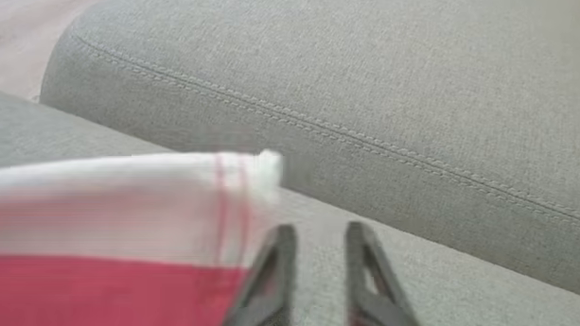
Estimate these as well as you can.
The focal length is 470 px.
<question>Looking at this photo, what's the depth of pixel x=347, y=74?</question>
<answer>approx. 0.374 metres</answer>
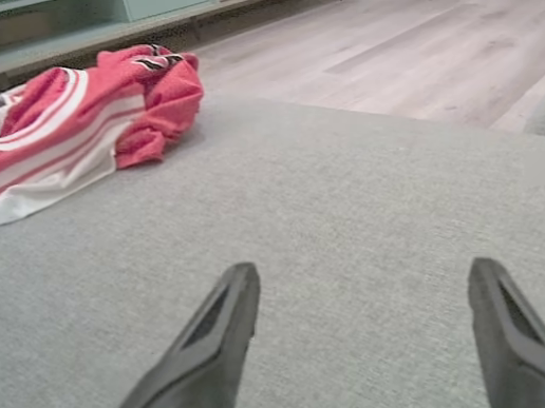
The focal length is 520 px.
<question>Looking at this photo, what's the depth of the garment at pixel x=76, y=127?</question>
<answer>approx. 0.382 metres</answer>
